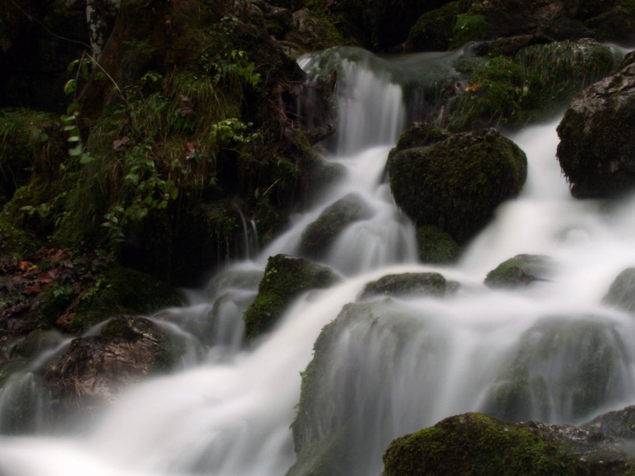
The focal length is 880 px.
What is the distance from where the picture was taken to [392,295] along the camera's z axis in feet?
19.4

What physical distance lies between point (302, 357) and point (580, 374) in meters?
1.94

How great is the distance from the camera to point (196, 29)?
8406mm

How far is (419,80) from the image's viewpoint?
923cm

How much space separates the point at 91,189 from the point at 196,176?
0.93 m

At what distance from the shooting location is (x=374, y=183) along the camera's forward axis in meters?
8.11

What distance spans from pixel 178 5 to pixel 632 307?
5.25m

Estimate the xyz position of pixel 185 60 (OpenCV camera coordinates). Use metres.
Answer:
(-1.22, -1.63, 8.24)

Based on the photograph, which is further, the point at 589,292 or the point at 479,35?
the point at 479,35

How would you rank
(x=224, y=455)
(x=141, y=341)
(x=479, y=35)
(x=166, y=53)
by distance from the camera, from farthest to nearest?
1. (x=479, y=35)
2. (x=166, y=53)
3. (x=141, y=341)
4. (x=224, y=455)

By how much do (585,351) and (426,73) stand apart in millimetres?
5185

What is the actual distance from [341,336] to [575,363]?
4.46 ft

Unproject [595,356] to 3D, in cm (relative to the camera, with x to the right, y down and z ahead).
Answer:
(150, 64, 472)

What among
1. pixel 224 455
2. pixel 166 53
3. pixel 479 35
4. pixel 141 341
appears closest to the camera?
pixel 224 455

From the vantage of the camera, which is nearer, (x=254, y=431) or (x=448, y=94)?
(x=254, y=431)

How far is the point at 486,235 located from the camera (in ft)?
23.3

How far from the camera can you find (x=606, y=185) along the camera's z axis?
7.15 metres

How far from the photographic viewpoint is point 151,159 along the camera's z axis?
7492 mm

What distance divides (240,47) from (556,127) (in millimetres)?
2993

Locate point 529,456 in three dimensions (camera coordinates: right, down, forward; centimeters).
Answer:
(93, 96, 380)

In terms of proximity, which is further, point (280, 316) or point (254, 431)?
point (280, 316)

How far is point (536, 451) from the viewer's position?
380 centimetres

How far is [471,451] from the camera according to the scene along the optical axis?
154 inches
